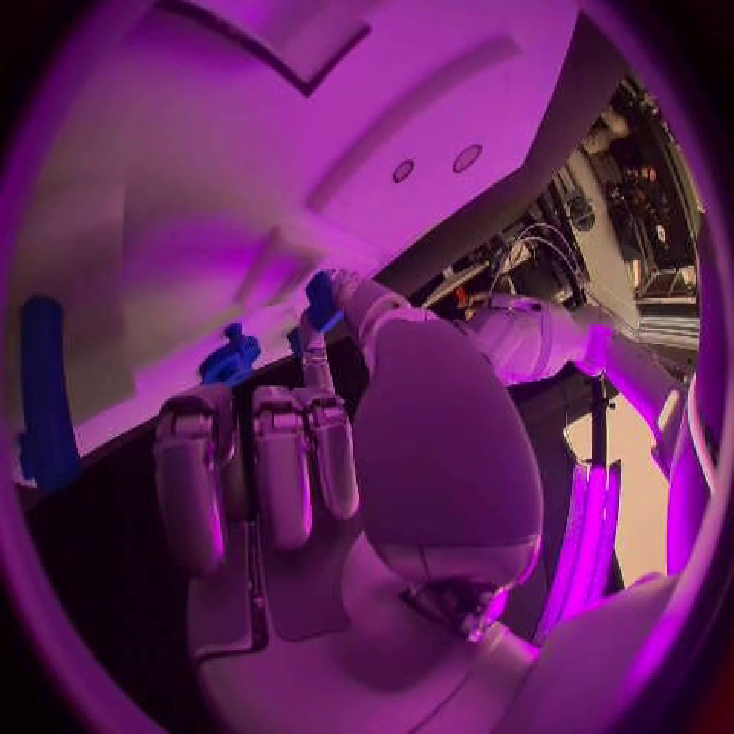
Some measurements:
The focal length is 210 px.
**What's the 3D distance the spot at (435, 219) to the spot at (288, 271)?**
~144 mm

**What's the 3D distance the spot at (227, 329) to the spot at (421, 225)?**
~179 mm

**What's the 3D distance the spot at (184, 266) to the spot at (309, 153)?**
~63 mm

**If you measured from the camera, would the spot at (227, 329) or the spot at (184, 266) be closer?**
the spot at (184, 266)

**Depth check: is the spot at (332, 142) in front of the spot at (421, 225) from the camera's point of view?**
yes

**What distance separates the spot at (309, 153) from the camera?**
~60 mm

